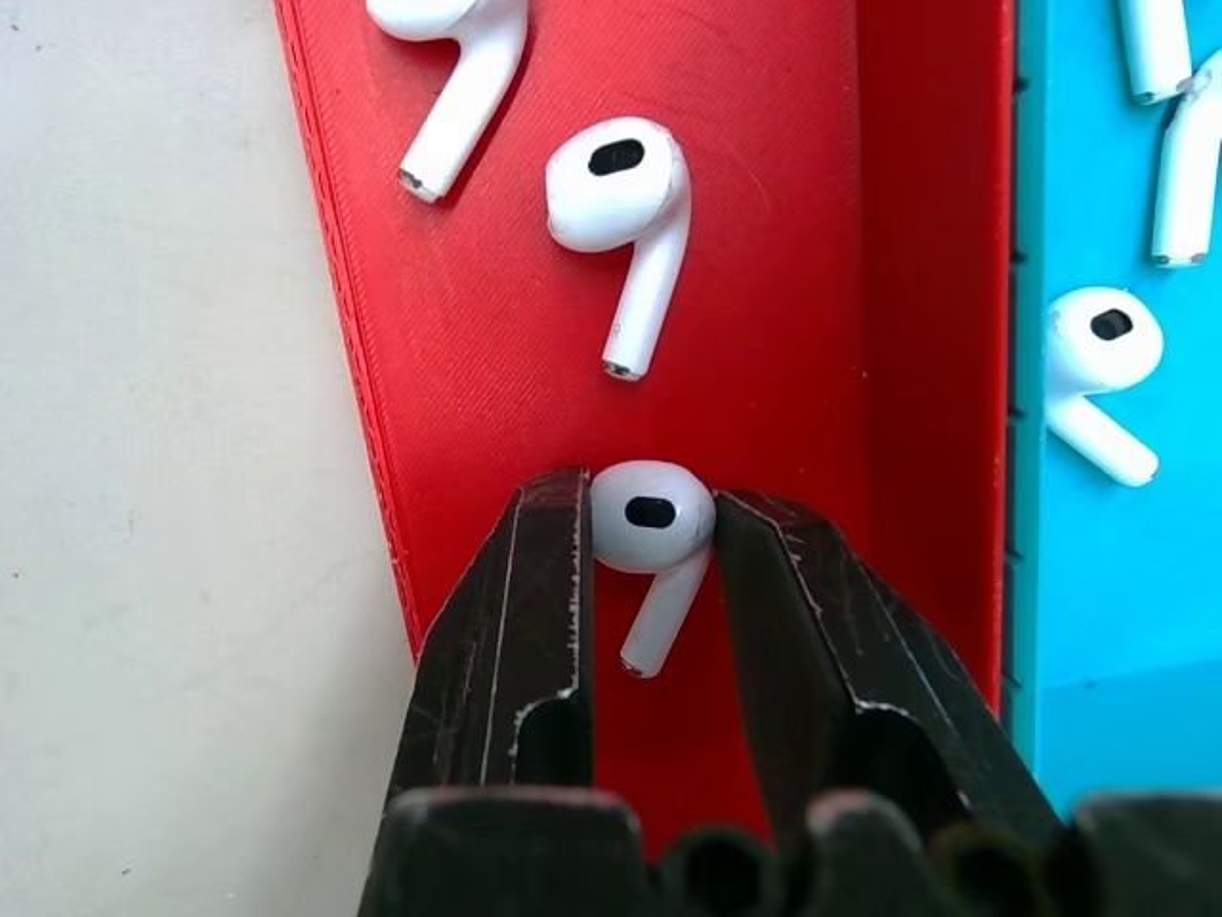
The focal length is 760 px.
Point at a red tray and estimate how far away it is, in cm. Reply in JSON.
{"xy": [829, 371], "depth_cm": 10.7}
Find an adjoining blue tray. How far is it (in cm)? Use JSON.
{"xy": [1114, 639], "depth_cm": 12.1}
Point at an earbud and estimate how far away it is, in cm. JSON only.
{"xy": [617, 180], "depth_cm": 8.8}
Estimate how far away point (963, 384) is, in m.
0.083
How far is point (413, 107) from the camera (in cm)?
9.5
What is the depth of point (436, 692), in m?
0.061
